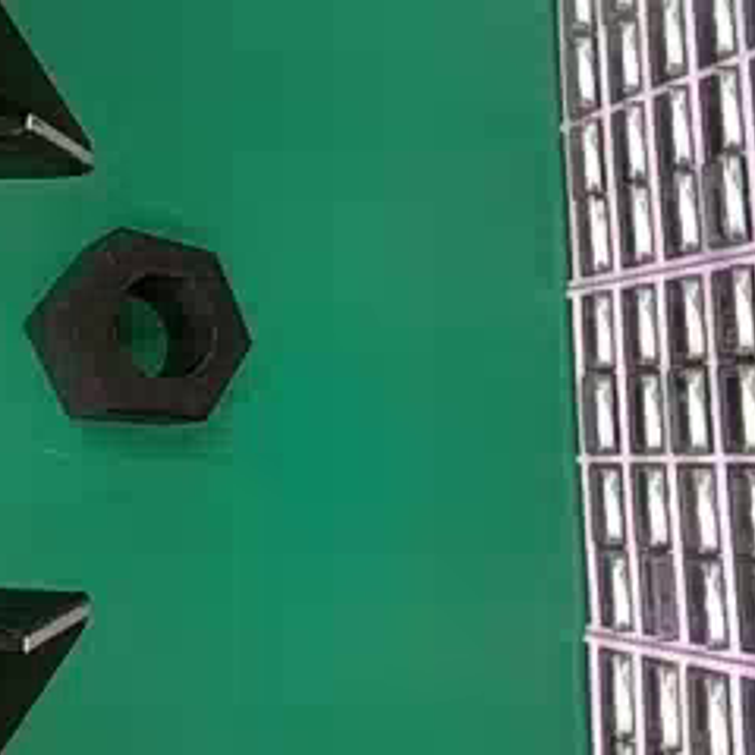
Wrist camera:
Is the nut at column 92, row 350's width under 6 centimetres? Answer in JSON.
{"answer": false}
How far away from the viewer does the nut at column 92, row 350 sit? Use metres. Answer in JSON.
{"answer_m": 0.30}
